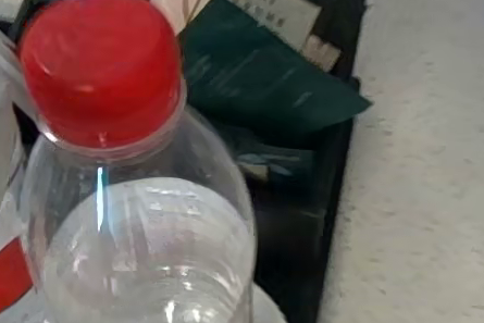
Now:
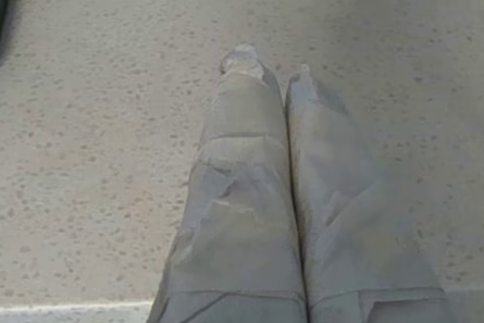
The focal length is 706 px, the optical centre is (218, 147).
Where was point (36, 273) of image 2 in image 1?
out of view
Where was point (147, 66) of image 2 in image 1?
out of view
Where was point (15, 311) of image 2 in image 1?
out of view
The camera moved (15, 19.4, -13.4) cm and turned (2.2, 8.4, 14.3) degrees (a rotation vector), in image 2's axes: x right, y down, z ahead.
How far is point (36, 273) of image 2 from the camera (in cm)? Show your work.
Match in image 1: out of view, so can't triangulate
Depth by eye ≈ 29.1 cm
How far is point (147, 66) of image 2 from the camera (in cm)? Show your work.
Match in image 1: out of view, so can't triangulate
Depth by eye ≈ 36.1 cm
